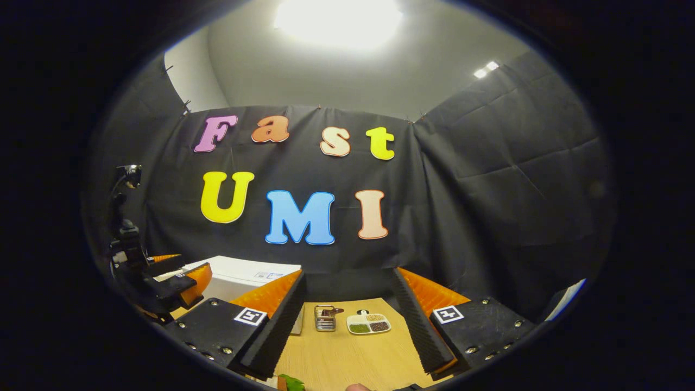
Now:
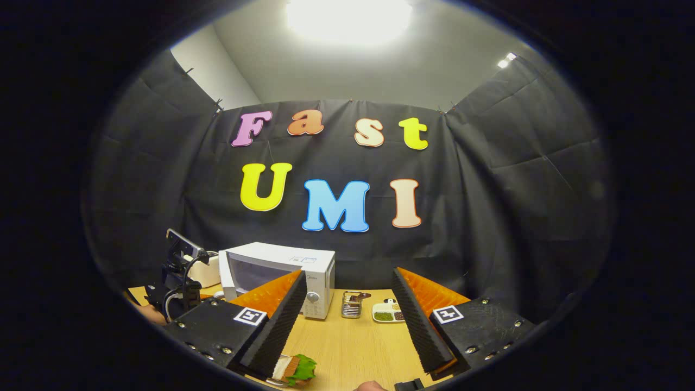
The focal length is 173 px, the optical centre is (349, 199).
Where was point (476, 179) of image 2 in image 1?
[443, 189]
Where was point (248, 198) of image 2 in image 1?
[209, 209]
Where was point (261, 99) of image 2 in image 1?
[229, 102]
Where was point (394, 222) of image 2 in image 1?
[360, 234]
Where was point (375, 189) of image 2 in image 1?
[340, 200]
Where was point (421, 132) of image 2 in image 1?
[388, 142]
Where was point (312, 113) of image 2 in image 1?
[278, 120]
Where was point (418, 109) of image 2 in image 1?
[387, 118]
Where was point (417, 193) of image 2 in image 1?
[383, 204]
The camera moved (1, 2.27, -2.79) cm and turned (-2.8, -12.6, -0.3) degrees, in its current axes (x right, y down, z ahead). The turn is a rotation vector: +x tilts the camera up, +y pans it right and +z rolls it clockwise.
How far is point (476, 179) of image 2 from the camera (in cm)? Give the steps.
Match in image 1: (443, 189)
Lens distortion: too large to triangulate
Estimated depth ≈ 75.7 cm
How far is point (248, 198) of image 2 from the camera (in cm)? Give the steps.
Match in image 1: (209, 209)
Lens distortion: too large to triangulate
Estimated depth ≈ 87.7 cm
